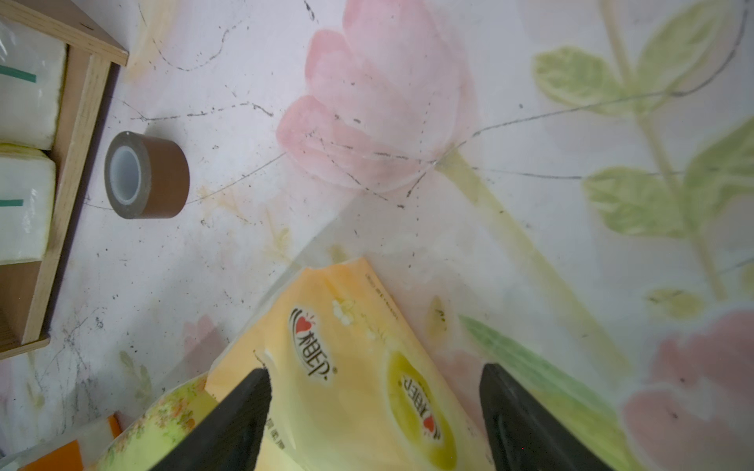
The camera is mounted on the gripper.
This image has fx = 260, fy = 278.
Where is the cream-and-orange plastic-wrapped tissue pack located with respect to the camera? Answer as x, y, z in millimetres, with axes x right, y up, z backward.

(-3, -60, -95)

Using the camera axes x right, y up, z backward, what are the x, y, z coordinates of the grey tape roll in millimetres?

(-149, 41, -172)

